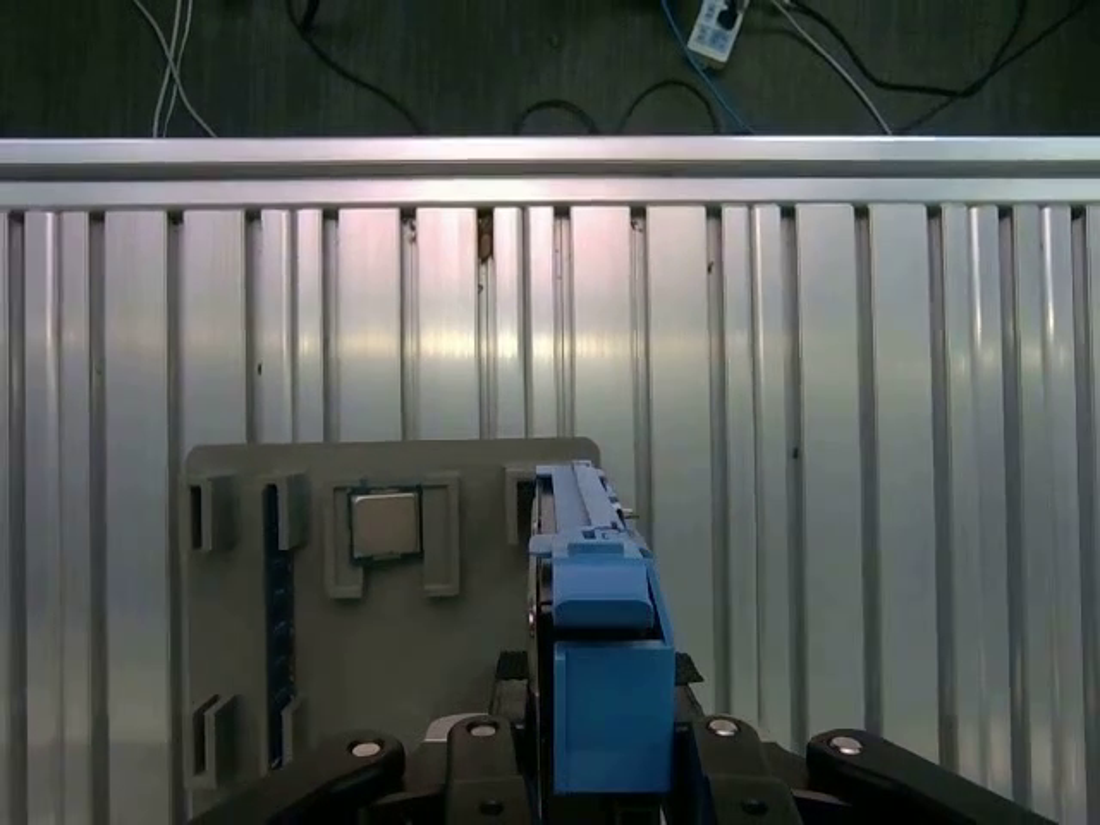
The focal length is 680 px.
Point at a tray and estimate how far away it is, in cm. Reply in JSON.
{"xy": [397, 690], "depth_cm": 34.0}
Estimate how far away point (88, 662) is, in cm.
34.2
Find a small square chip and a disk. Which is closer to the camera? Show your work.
Small square chip: pixel (387, 525), depth ~ 33.2 cm
Disk: pixel (593, 638), depth ~ 11.7 cm
Comparison: 11.7 < 33.2
Closer to the camera: disk
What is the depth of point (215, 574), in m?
0.34
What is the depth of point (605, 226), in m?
0.36
